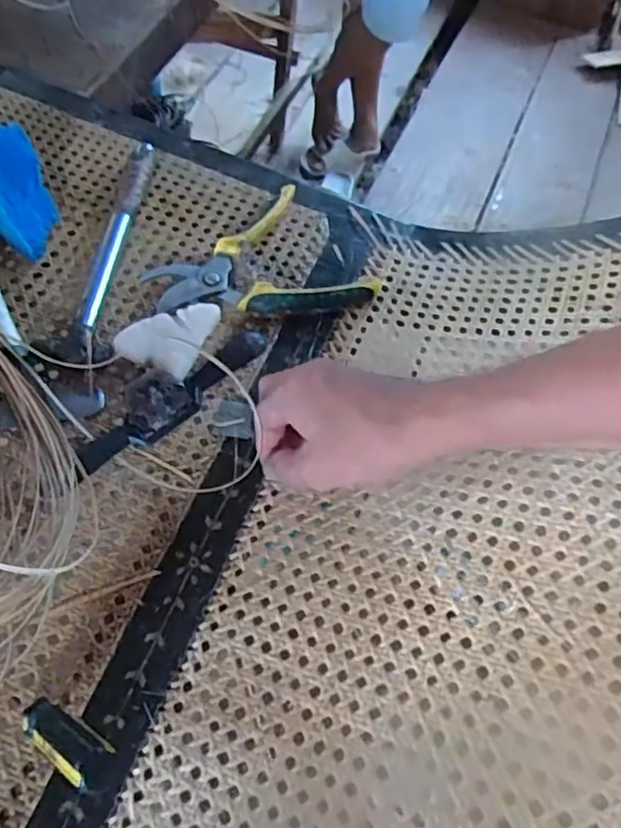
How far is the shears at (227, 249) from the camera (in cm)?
53.2
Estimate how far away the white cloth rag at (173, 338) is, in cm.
49.8
